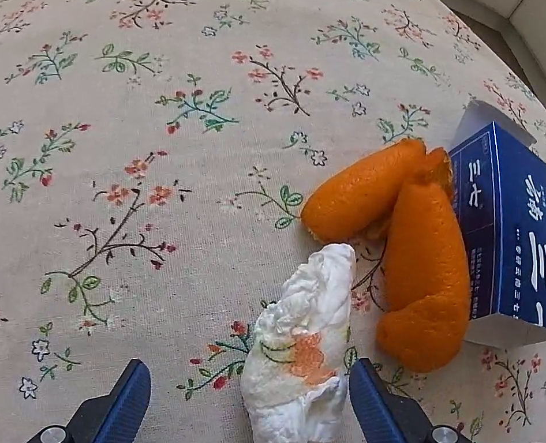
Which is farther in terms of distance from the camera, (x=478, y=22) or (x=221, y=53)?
(x=478, y=22)

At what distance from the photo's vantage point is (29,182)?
0.479ft

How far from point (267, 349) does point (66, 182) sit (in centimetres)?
12.1

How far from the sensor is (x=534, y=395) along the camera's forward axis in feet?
0.487

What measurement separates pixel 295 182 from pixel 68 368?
0.131 m

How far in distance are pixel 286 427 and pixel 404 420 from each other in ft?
0.138

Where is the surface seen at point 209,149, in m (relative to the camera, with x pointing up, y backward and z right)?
(0.035, -0.169, -0.030)

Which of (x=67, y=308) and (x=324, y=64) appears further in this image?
(x=324, y=64)

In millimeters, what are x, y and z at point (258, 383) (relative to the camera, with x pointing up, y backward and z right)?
(-54, -110, -5)

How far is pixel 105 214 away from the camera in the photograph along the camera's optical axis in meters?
0.147

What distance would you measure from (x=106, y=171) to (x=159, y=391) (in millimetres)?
103

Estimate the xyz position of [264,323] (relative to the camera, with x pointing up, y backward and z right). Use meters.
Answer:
(-0.035, -0.119, -0.003)

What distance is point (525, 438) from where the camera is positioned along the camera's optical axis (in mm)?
137

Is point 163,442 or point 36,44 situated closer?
point 163,442

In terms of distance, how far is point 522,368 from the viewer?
15.4 centimetres

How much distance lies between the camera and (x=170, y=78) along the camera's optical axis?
0.184 metres

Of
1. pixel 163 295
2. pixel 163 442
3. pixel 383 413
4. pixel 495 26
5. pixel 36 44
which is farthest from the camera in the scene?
pixel 495 26

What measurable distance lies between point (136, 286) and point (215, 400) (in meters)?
0.056

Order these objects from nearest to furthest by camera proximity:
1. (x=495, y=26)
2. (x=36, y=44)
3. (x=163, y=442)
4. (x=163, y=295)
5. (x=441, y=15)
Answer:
(x=163, y=442)
(x=163, y=295)
(x=36, y=44)
(x=441, y=15)
(x=495, y=26)

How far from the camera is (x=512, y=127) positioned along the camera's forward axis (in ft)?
0.569

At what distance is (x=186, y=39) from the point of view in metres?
0.199

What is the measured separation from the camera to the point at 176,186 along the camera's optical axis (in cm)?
15.8

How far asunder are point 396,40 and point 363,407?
0.256 m
